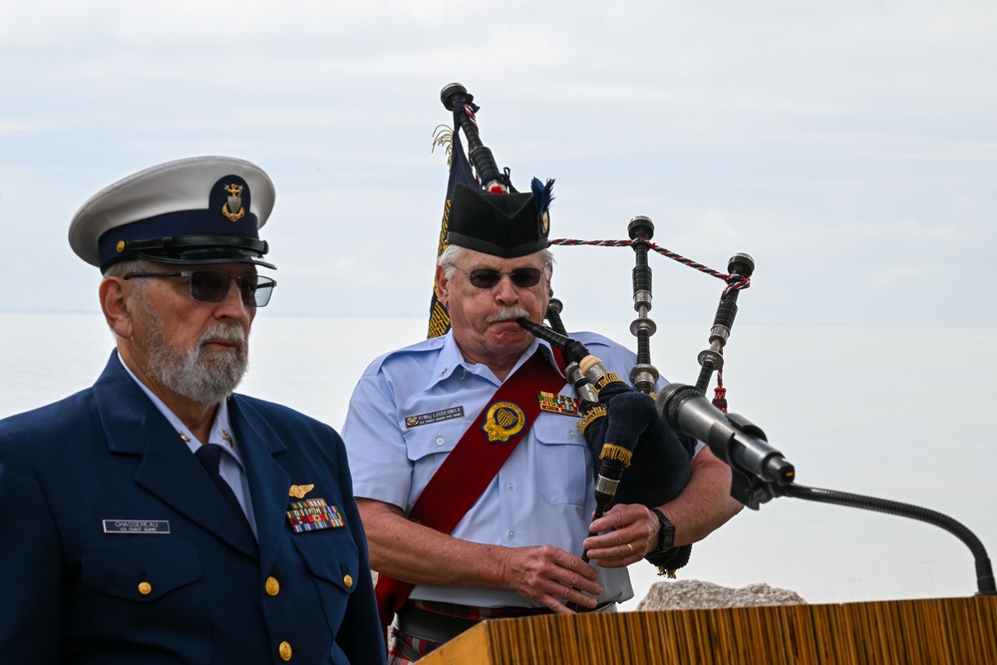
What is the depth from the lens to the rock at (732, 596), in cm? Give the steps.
Opposite edges: (636, 606), (805, 599)
True size across the view ~ 35.8 cm
Apparent size = sqrt((805 - 636)**2 + (606 - 599)**2) = 169 px
Focal length ~ 4330 px
Depth = focal length * true size / apparent size = 4330 * 35.8 / 169 = 917.2 cm
